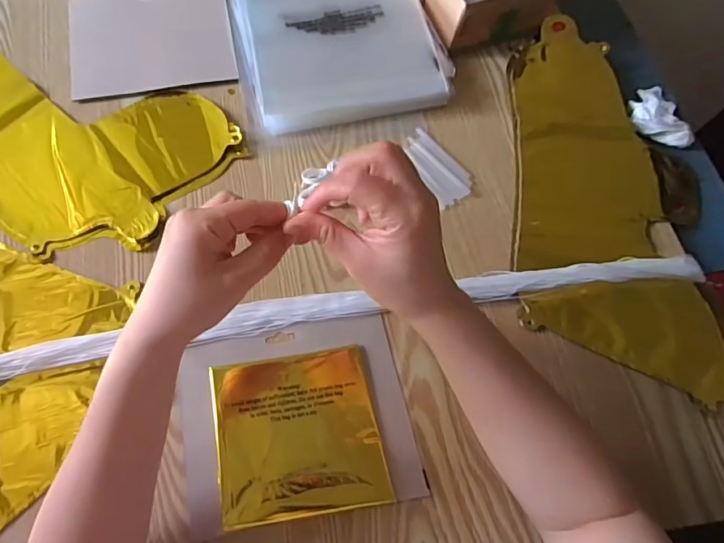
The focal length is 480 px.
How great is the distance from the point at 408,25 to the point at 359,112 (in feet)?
0.41

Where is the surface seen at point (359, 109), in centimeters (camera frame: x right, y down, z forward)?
(-0.8, -18.1, 55.2)

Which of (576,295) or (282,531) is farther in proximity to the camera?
(576,295)

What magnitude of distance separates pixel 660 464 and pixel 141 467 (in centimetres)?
42.6

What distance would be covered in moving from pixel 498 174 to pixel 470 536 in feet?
1.17

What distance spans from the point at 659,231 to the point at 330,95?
37.0cm

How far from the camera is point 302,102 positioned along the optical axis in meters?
0.54

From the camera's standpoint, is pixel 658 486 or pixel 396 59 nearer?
pixel 658 486

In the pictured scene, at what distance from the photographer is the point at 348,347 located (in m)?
0.44

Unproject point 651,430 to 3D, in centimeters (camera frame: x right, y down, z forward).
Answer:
(24.6, 14.0, 46.7)

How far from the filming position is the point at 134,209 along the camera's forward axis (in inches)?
18.43

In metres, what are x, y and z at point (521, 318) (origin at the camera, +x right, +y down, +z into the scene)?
(0.145, 0.045, 0.489)

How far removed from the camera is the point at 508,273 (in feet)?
1.60

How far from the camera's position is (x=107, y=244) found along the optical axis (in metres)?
0.46

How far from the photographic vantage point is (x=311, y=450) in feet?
1.34

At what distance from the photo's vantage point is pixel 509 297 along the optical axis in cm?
49.4

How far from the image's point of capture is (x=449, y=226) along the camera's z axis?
1.700ft

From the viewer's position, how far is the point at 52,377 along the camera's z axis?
15.87 inches

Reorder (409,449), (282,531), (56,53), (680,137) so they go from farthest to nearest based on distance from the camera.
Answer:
(680,137), (56,53), (409,449), (282,531)

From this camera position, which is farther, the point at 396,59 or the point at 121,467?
the point at 396,59

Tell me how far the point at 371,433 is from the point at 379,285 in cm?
18.2

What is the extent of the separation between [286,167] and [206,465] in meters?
0.31

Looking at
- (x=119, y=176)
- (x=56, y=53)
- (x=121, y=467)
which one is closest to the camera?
(x=121, y=467)
